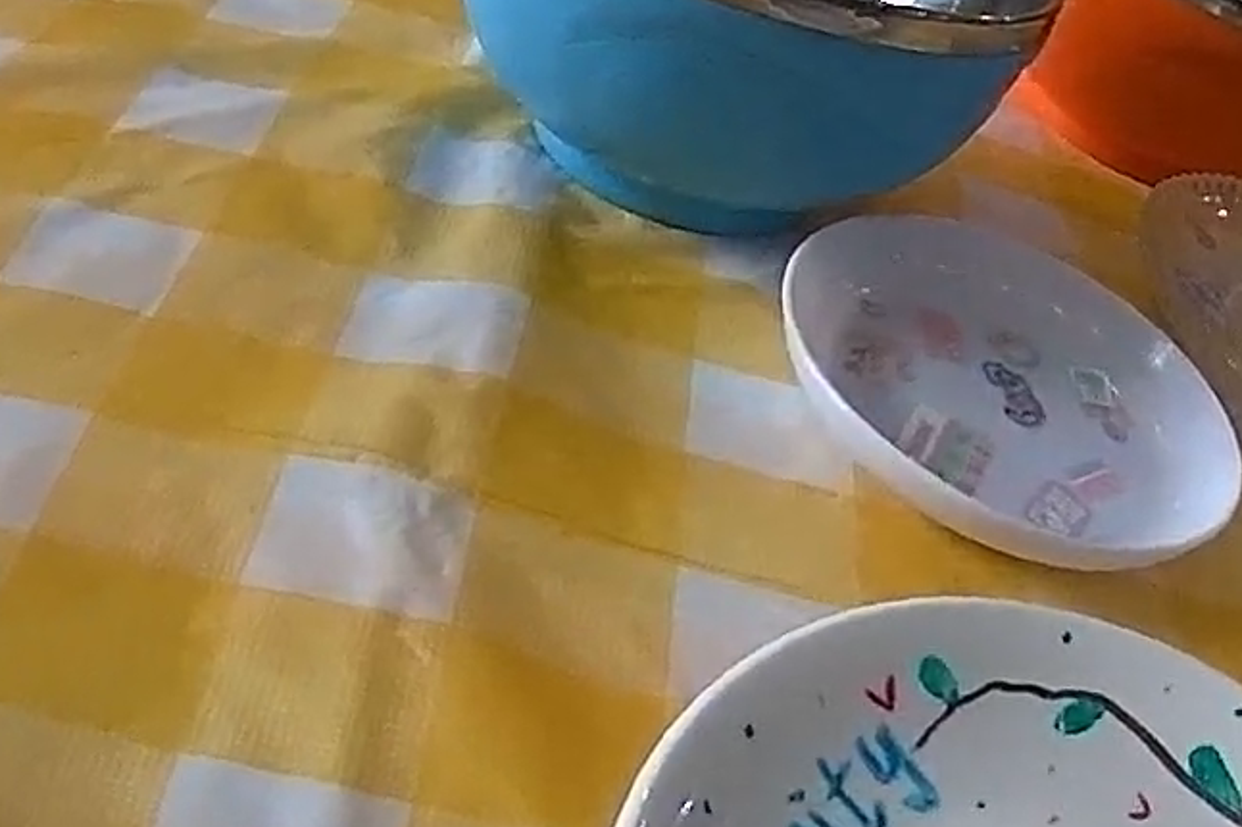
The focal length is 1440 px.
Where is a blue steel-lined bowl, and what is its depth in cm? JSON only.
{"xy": [743, 16], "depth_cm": 23.4}
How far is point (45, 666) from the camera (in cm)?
18.1
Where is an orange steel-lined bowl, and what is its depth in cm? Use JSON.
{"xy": [1200, 50], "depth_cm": 34.1}
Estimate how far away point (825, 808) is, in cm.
19.2
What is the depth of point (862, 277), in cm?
29.1
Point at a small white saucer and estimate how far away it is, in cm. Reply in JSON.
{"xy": [977, 372], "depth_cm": 29.1}
